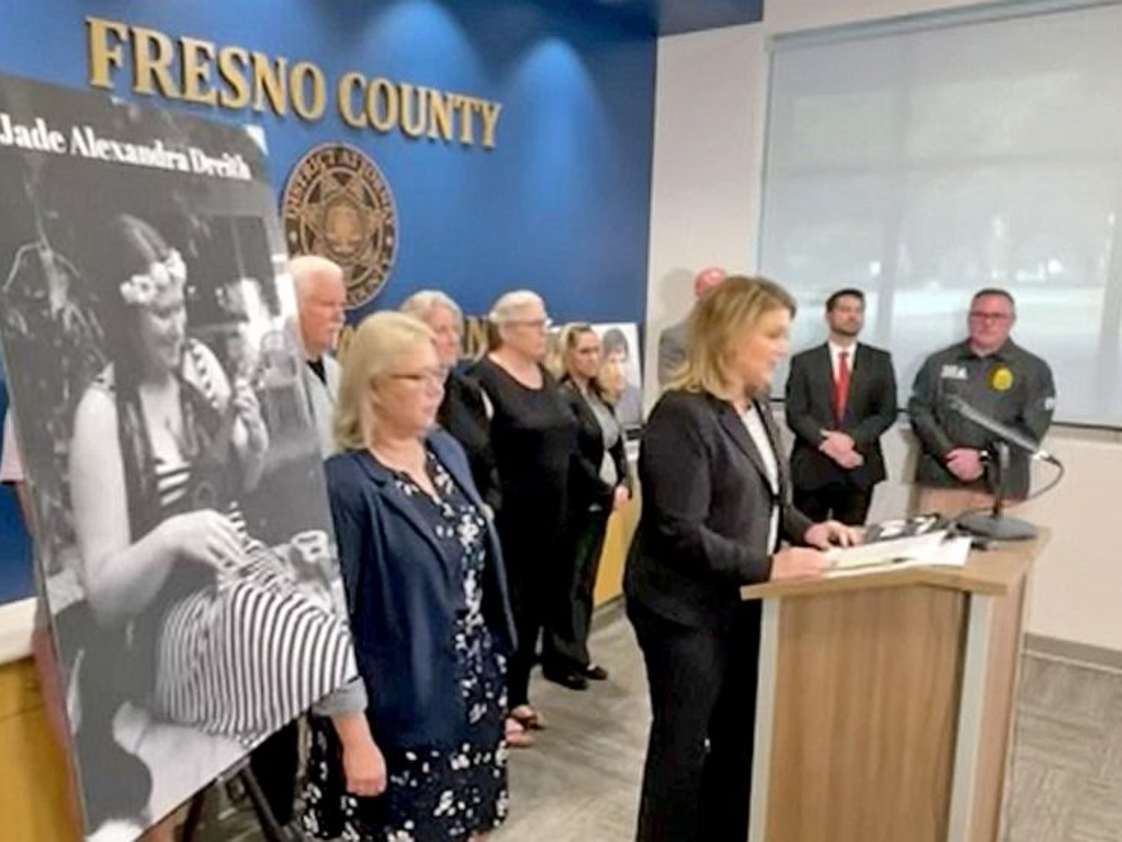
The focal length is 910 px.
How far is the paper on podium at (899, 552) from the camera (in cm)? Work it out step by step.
Endpoints: (827, 556), (971, 547)
Physical size ≈ 30.6 cm
Size in pixels = √((971 - 827)² + (556 - 547)²) = 144 px
Depth = focal length · physical size / size in pixels = 910 · 30.6 / 144 = 193.4 cm
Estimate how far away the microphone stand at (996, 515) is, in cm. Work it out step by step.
Endpoints: (1001, 442), (1000, 542)
Physical size ≈ 22.4 cm
Size in pixels = √((1001 - 1000)² + (542 - 442)²) = 100 px
Depth = focal length · physical size / size in pixels = 910 · 22.4 / 100 = 203.8 cm
